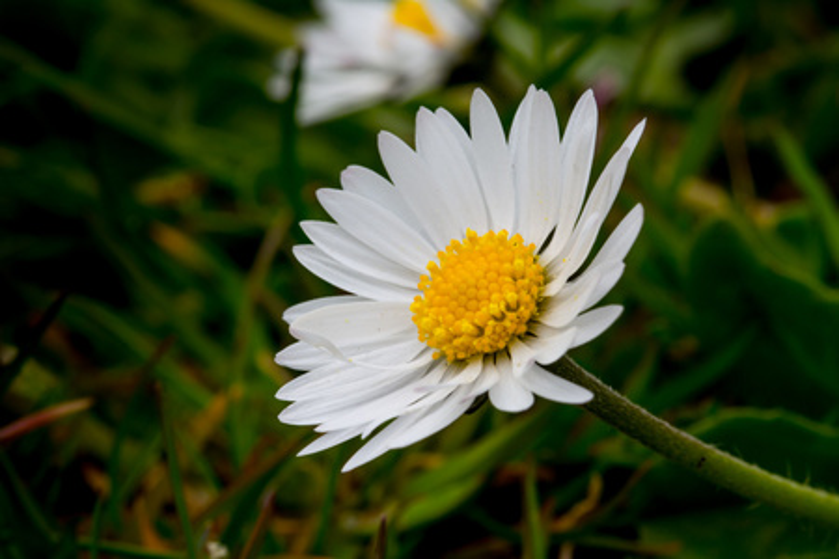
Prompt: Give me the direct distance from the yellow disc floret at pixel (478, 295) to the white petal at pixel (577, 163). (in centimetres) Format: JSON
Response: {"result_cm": 0.9}

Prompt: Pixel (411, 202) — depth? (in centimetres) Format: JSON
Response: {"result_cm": 7.9}

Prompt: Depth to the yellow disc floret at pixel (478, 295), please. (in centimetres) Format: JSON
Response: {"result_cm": 7.6}

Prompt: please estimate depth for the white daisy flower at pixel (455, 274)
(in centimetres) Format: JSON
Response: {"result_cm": 7.7}

